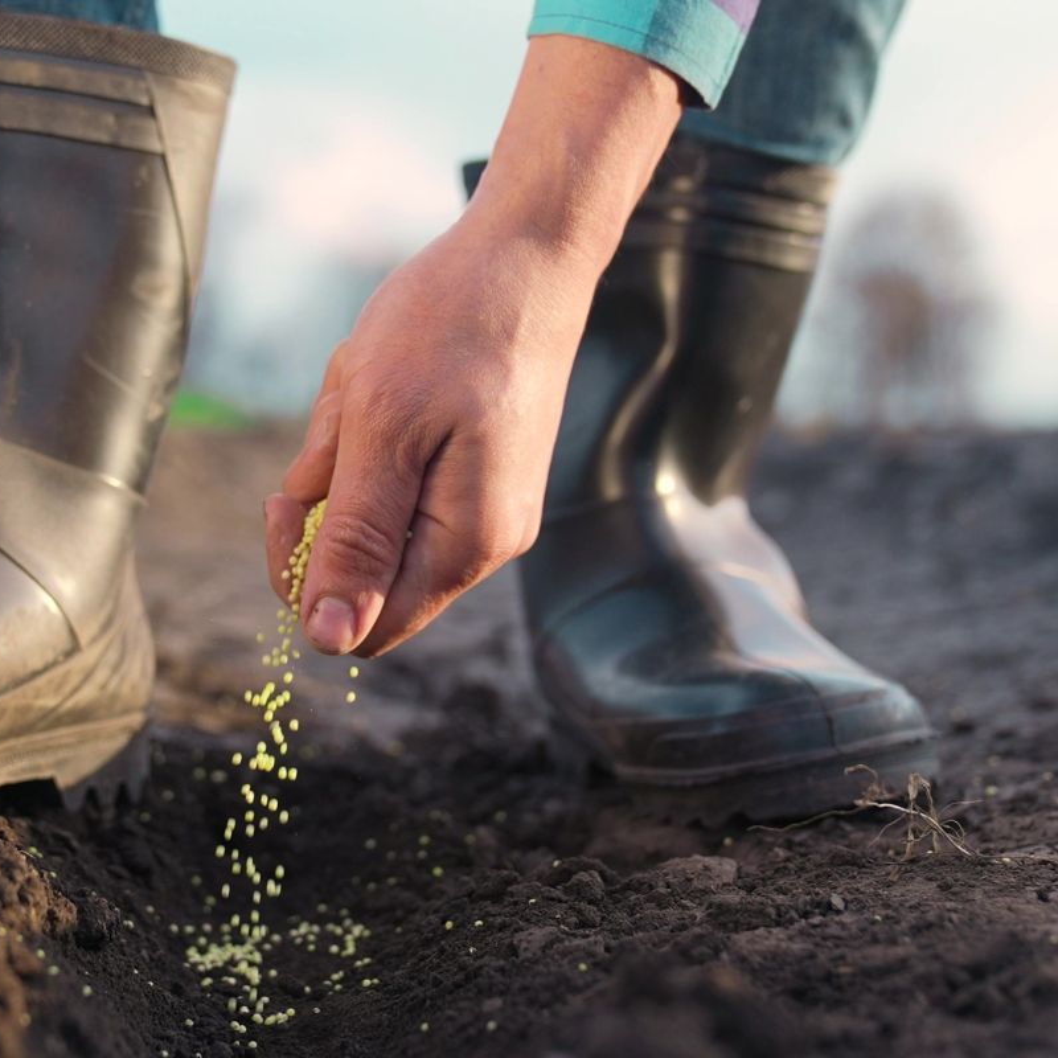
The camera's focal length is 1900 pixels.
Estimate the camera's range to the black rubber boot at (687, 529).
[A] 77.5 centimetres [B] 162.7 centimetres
[A] 77.5 centimetres
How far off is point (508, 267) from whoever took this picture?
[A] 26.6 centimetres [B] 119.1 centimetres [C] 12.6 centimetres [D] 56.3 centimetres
[D] 56.3 centimetres
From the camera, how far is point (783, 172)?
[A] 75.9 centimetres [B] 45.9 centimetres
[A] 75.9 centimetres
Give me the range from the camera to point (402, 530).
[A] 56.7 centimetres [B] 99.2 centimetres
[A] 56.7 centimetres
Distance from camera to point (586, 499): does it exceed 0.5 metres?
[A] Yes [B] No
[A] Yes
